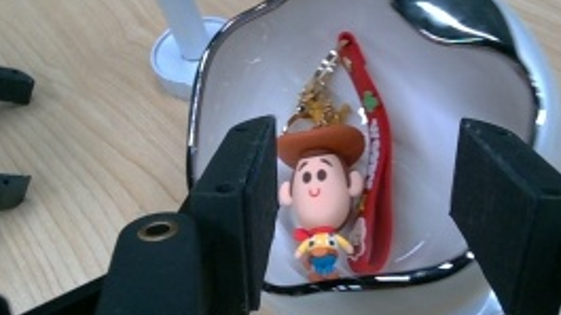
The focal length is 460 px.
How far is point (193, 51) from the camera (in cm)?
28.0
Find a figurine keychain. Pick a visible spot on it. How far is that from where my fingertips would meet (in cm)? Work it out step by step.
Where the fingertips would meet: at (365, 166), depth ≈ 11.2 cm
Figurine keychain: at (318, 151), depth ≈ 19.4 cm
Ahead = object depth − fingertip depth = 19.4 − 11.2 = 8.2 cm
Right of the fingertips ≈ -1.3 cm
Down from the fingertips ≈ -0.1 cm
Total distance = √(ahead² + right² + down²) = √(8.2² + (-1.3)² + (-0.1)²) = 8.3 cm
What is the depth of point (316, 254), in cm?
17.9
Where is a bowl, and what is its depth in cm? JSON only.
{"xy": [456, 45], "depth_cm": 13.2}
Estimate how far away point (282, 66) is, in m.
0.210
